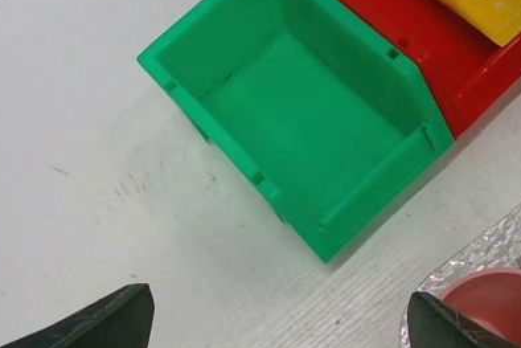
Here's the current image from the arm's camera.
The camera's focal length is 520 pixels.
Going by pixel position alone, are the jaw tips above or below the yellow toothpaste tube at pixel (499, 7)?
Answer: below
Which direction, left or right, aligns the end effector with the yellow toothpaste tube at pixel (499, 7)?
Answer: right
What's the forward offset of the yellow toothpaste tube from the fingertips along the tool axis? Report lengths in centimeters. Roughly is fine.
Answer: 26
